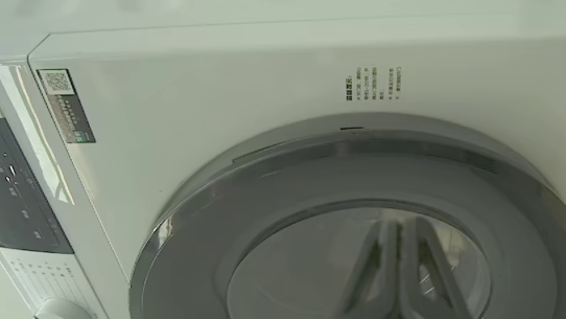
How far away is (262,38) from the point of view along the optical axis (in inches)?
15.66

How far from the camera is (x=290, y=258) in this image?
55.6 centimetres

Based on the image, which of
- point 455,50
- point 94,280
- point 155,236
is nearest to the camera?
point 455,50

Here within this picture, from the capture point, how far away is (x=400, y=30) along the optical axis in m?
0.39

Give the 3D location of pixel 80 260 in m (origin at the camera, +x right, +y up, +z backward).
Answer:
(-0.188, -0.097, -0.539)

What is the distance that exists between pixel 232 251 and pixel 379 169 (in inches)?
6.78

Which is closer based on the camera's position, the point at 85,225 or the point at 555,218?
the point at 555,218

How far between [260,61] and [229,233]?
16.7 cm

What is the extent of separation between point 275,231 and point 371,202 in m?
0.10

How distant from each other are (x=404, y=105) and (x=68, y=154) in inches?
10.78

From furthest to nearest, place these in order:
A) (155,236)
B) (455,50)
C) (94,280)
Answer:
(94,280), (155,236), (455,50)

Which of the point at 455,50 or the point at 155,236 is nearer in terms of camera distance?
the point at 455,50

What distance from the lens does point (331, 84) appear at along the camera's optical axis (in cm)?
40.3

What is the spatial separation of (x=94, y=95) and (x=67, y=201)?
0.12 m

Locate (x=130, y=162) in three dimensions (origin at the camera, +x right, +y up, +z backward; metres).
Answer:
(-0.123, -0.003, -0.461)

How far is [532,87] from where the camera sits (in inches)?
15.30

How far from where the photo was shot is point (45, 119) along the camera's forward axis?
442 millimetres

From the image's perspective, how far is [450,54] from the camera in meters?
0.38

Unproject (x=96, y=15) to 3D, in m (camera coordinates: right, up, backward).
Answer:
(-0.149, 0.117, -0.464)

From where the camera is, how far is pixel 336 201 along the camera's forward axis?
455mm

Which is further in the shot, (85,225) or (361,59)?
(85,225)

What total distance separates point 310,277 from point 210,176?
0.691 feet

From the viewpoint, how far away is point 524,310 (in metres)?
0.52
